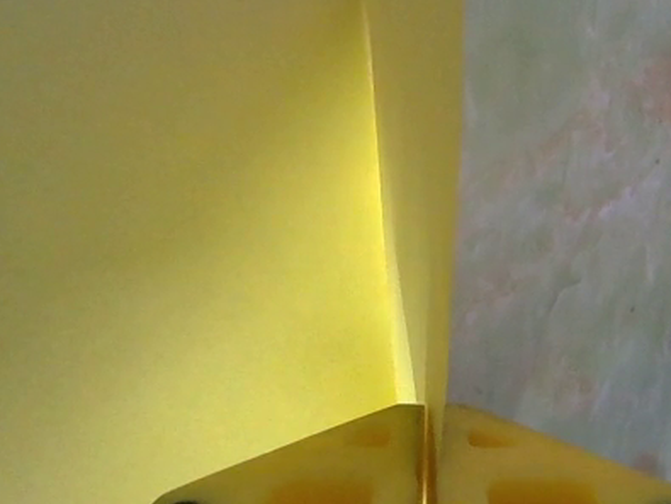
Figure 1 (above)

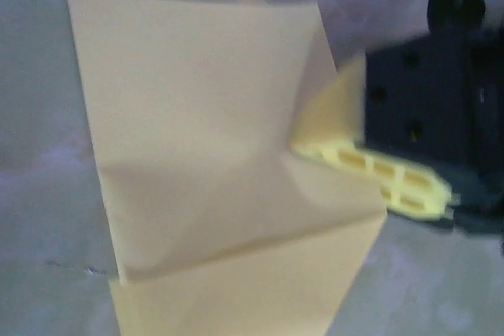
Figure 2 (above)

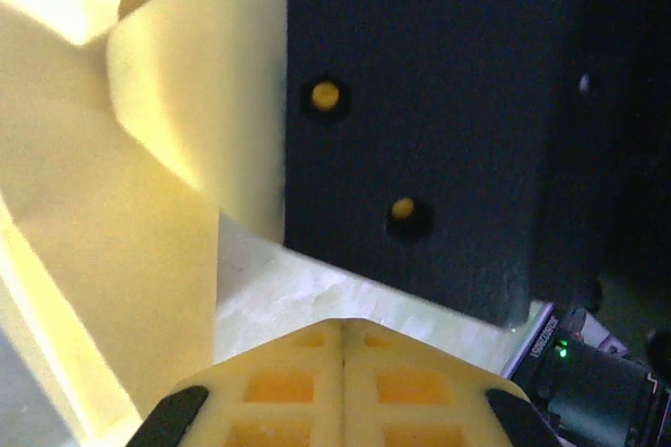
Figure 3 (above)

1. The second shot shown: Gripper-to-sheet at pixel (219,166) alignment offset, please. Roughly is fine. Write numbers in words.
three centimetres left, one centimetre up
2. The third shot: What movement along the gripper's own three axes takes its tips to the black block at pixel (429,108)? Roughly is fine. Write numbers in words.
one centimetre right, six centimetres up, three centimetres back
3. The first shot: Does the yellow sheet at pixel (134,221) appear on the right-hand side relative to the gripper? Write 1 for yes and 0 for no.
0
